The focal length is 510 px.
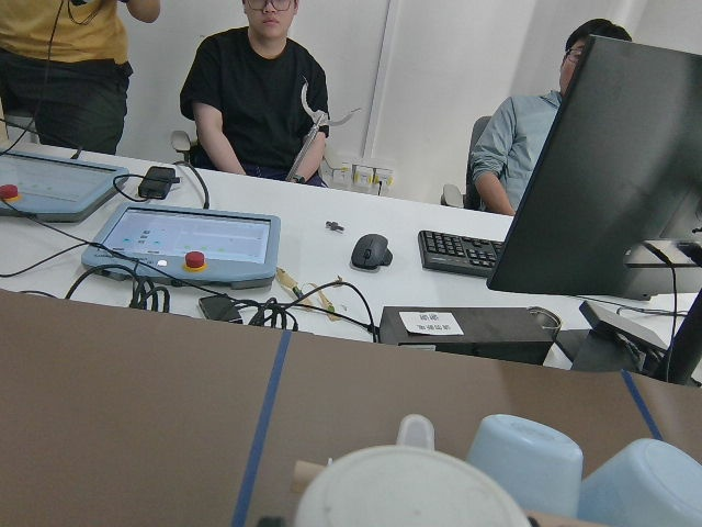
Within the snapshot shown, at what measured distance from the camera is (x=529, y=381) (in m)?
0.570

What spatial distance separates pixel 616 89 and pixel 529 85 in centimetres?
193.8

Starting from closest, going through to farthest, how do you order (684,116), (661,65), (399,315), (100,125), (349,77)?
(661,65) < (684,116) < (399,315) < (100,125) < (349,77)

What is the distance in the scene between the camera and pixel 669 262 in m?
0.683

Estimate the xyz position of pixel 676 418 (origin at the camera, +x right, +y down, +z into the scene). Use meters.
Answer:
(0.353, 0.171, 0.550)

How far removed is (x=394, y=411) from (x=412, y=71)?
6.712 ft

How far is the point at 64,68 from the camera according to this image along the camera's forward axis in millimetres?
1405

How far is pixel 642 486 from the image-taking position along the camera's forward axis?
0.881 ft

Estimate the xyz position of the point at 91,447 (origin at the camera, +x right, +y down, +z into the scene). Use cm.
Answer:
(-21.4, 15.2, 41.5)

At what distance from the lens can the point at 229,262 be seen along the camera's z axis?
82.0 centimetres

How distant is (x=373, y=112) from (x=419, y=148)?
11.37 inches

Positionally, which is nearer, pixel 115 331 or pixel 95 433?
pixel 95 433

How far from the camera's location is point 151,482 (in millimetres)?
397

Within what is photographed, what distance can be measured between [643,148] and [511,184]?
1086 mm

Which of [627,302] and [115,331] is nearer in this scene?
[115,331]

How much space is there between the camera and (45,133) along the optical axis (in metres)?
1.419

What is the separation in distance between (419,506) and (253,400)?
36.8 cm

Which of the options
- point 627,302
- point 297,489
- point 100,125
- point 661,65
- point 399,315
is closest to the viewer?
point 297,489

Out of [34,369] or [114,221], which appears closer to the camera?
[34,369]

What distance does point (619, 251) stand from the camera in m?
0.661

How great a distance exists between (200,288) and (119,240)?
0.666ft

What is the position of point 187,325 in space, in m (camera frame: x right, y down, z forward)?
(-0.183, 0.071, 0.562)

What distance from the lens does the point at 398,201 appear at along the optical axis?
1216 millimetres
